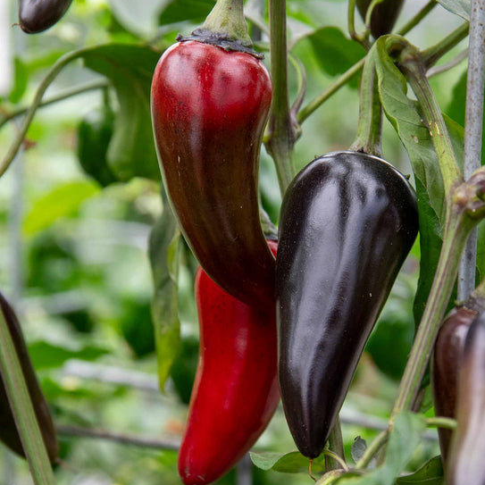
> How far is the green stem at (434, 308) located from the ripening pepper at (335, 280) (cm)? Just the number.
3.2
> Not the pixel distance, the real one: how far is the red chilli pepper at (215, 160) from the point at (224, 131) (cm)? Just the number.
0.9
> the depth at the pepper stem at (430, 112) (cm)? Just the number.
38.9
